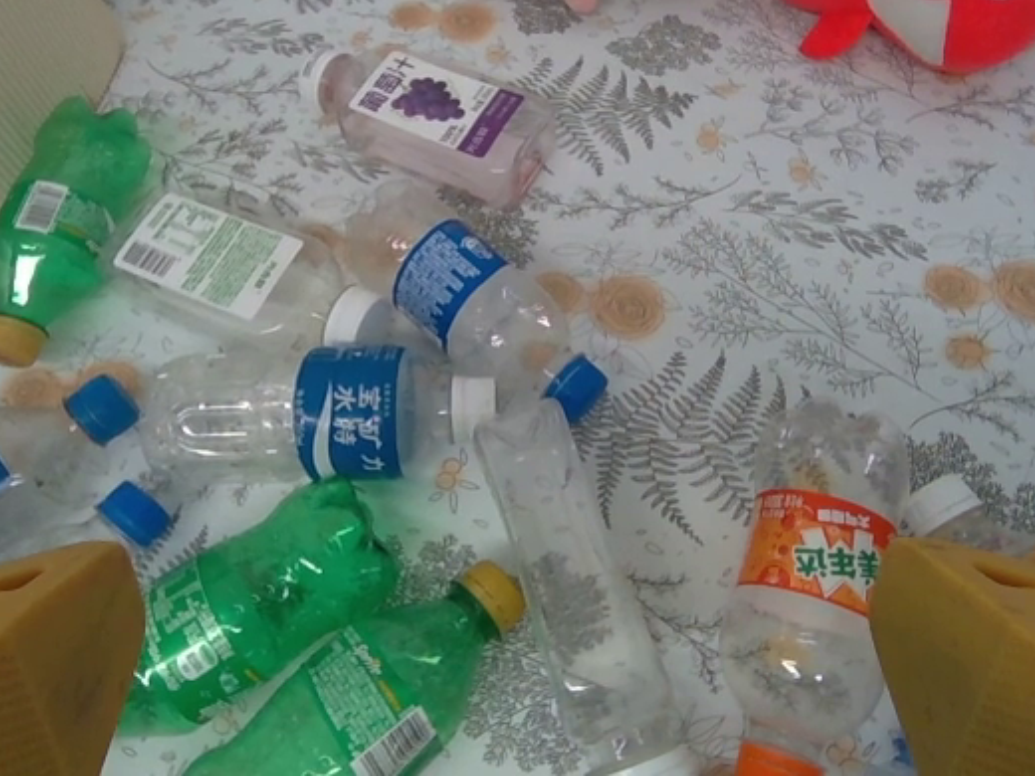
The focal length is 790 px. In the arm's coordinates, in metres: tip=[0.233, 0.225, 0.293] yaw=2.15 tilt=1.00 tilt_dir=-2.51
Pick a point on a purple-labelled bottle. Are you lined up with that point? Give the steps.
Purple-labelled bottle: at (430, 120)
Where the gripper would land, going straight down: (563, 708)
Error right in the picture ≈ -0.062 m
Error up in the picture ≈ 0.302 m
Picture right, in the arm's axes = (cos(yaw), sin(yaw)) = (cos(2.15), sin(2.15)) = (-0.547, 0.837)
Picture up, in the arm's axes = (-sin(yaw), cos(yaw)) = (-0.837, -0.547)
Move = error right · picture right + error up · picture up = -0.062 · (-0.547, 0.837) + 0.302 · (-0.837, -0.547) = (-0.219, -0.217) m
New position = tip + move = (0.233, 0.225) + (-0.219, -0.217) = (0.014, 0.008) m
Distance to move = √((-0.219)² + (-0.217)²) = 0.308 m
Lined up (within 0.02 m)? 0.308 ≥ 0.02, so no
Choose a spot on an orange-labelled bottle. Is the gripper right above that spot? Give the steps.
Orange-labelled bottle: at (809, 587)
Where the gripper would land, going straight down: (563, 708)
Error right in the picture ≈ 0.096 m
Error up in the picture ≈ 0.039 m
Picture right, in the arm's axes = (cos(yaw), sin(yaw)) = (cos(2.15), sin(2.15)) = (-0.547, 0.837)
Picture up, in the arm's axes = (-sin(yaw), cos(yaw)) = (-0.837, -0.547)
Move = error right · picture right + error up · picture up = 0.096 · (-0.547, 0.837) + 0.039 · (-0.837, -0.547) = (-0.085, 0.059) m
New position = tip + move = (0.233, 0.225) + (-0.085, 0.059) = (0.148, 0.284) m
Distance to move = √((-0.085)² + 0.059²) = 0.103 m
Lined up (within 0.02 m)? 0.103 ≥ 0.02, so no
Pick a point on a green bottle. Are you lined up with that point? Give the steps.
Green bottle: at (52, 219)
Where the gripper would land, going straight down: (563, 708)
Error right in the picture ≈ -0.259 m
Error up in the picture ≈ 0.232 m
Picture right, in the arm's axes = (cos(yaw), sin(yaw)) = (cos(2.15), sin(2.15)) = (-0.547, 0.837)
Picture up, in the arm's axes = (-sin(yaw), cos(yaw)) = (-0.837, -0.547)
Move = error right · picture right + error up · picture up = -0.259 · (-0.547, 0.837) + 0.232 · (-0.837, -0.547) = (-0.053, -0.344) m
New position = tip + move = (0.233, 0.225) + (-0.053, -0.344) = (0.180, -0.119) m
Distance to move = √((-0.053)² + (-0.344)²) = 0.348 m
Lined up (within 0.02 m)? 0.348 ≥ 0.02, so no
